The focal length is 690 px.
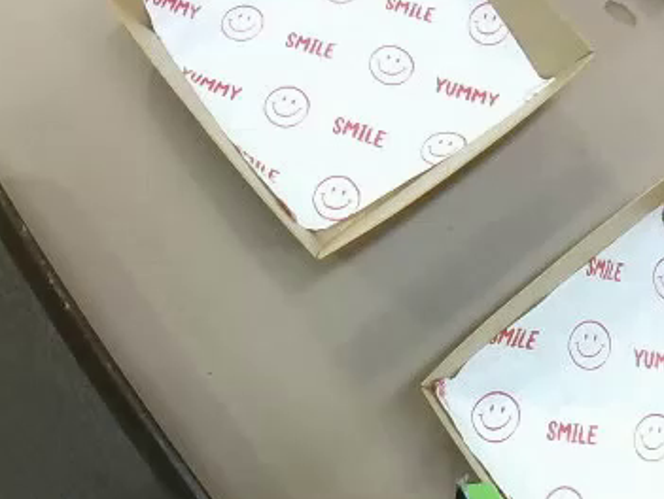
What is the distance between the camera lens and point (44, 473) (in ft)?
0.765

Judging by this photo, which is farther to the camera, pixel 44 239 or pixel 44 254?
pixel 44 239

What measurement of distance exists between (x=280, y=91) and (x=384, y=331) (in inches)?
4.06

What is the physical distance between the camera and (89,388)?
0.790 ft

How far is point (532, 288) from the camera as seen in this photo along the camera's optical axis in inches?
9.40

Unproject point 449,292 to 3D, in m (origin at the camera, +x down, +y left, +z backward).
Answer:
(0.015, -0.043, -0.249)

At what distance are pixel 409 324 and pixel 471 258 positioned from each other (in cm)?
3.4

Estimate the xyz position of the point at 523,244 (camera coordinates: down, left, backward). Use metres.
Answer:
(-0.002, -0.072, -0.252)

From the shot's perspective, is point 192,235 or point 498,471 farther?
point 192,235

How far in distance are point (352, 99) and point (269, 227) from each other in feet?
0.201

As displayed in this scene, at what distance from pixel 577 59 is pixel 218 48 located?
144mm

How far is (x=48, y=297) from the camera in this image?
24.6 centimetres

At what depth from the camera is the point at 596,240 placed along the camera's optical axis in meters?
0.236

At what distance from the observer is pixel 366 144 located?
0.262m

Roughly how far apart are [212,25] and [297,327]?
0.132 meters

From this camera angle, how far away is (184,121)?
26.7cm

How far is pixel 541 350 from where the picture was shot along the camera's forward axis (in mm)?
243

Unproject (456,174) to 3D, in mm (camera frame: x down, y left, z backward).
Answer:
(-29, -48, -259)

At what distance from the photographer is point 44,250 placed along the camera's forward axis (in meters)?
0.256

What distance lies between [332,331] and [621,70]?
164 millimetres
